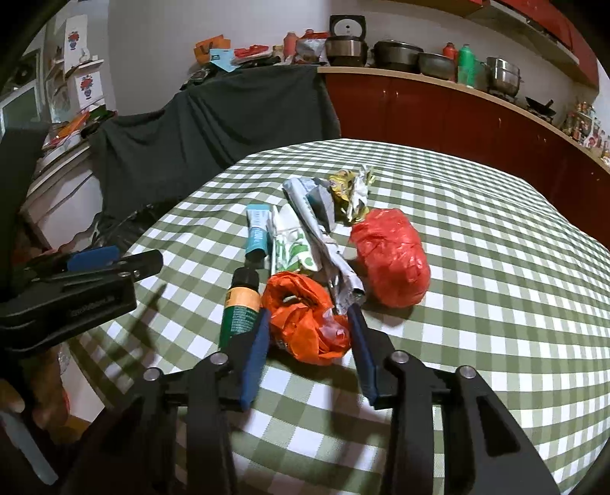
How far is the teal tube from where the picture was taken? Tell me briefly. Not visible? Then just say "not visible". 18.5 cm.
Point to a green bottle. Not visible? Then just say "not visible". (240, 308)
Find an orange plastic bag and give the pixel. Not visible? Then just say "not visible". (305, 316)
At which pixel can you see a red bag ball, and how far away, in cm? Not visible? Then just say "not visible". (389, 259), 12.9 cm
